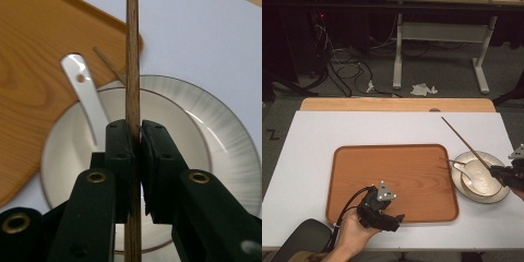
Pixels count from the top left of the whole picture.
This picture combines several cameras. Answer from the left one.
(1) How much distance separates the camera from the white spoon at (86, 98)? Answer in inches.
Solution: 6.7 in
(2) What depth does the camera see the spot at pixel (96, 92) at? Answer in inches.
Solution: 6.9 in
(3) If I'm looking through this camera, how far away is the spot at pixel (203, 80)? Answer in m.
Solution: 0.283 m
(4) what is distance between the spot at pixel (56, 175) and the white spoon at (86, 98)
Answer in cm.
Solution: 5.8 cm
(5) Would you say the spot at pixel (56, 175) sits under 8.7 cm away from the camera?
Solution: Nope
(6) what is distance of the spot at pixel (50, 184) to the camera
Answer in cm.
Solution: 14.9 cm
